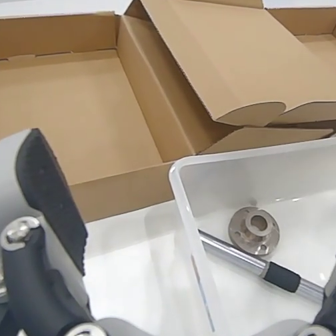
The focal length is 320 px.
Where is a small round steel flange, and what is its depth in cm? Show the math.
Position in the image: (256, 229)
Edge pixels: (230, 218), (277, 242)
Span in pixels = sqrt((277 - 230)^2 + (242 - 218)^2) = 53 px
Actual span: about 5.6 cm
Depth = focal length * actual span / span in pixels = 320 * 5.6 / 53 = 33.8 cm
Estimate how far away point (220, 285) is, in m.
0.32
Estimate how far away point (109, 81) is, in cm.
50.5
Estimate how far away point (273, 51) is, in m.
0.48
